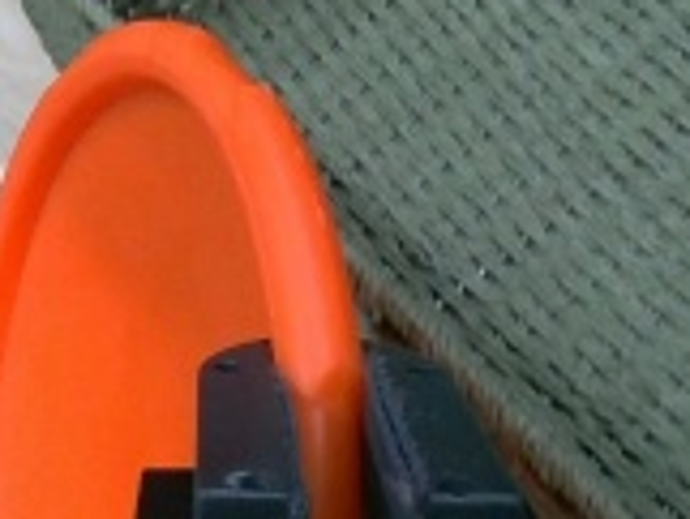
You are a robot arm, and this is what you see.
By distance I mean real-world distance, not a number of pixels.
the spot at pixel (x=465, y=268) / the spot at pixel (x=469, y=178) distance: 1.6 inches
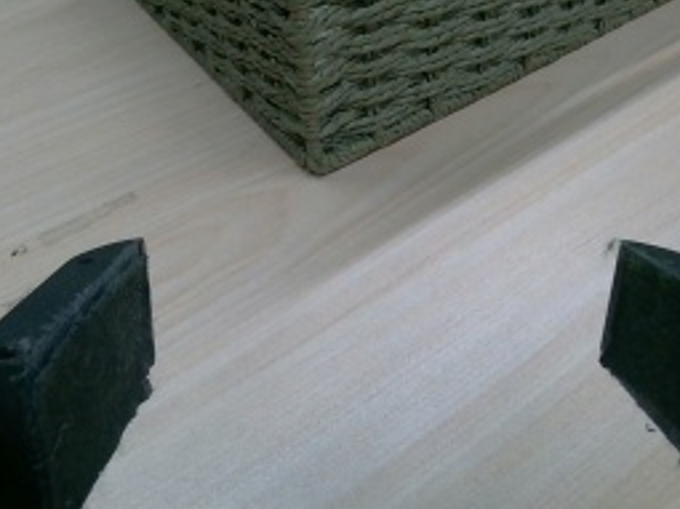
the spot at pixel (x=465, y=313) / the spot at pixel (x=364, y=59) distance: 3.9 inches
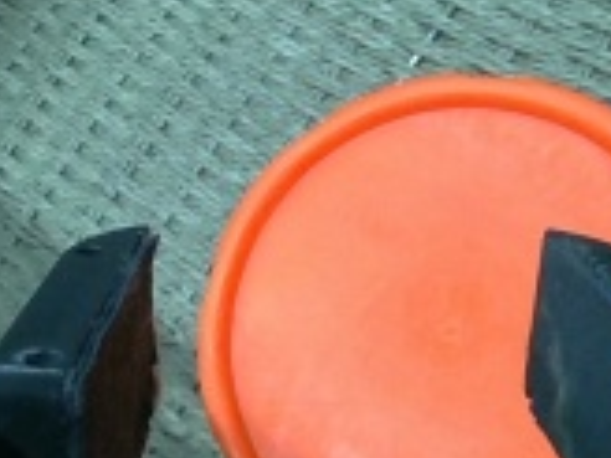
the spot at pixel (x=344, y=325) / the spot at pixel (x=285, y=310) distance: 0.8 inches
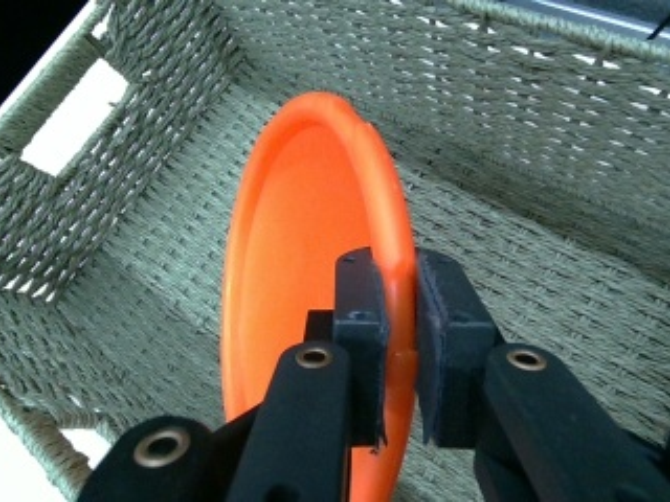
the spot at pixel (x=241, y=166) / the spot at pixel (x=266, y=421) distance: 12.1 inches
